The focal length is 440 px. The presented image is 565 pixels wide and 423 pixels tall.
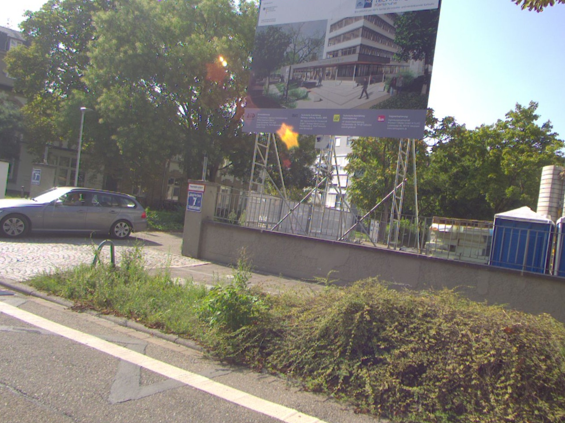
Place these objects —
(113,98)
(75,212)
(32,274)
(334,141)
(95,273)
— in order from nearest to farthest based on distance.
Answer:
(95,273)
(32,274)
(334,141)
(75,212)
(113,98)

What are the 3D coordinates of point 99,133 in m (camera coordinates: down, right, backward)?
(-4.07, -9.85, -25.37)

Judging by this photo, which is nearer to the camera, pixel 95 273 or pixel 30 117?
pixel 95 273

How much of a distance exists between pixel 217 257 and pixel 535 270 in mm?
7468

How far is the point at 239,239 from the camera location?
11151 millimetres

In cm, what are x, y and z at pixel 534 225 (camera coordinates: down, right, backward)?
(26, 516, -847)

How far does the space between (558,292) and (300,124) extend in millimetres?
6771

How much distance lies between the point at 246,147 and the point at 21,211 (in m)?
13.2

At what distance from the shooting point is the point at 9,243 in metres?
11.3

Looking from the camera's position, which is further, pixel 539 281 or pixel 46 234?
pixel 46 234

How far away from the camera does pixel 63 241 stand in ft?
40.8

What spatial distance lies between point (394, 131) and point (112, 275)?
6.31 metres

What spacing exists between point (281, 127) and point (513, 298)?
6.72m

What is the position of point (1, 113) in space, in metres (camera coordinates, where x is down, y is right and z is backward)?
(-6.01, -17.82, -30.55)

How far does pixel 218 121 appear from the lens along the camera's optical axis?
948 inches

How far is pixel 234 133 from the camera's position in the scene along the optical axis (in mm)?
23805

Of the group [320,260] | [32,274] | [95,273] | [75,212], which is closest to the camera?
[95,273]

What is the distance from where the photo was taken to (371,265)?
9119mm

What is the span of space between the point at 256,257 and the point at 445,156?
122ft

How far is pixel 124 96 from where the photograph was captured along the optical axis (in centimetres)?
2163

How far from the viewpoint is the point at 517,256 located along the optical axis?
8551 millimetres

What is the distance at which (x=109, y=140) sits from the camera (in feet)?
87.0

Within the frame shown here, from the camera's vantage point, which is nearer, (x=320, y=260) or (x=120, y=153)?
(x=320, y=260)
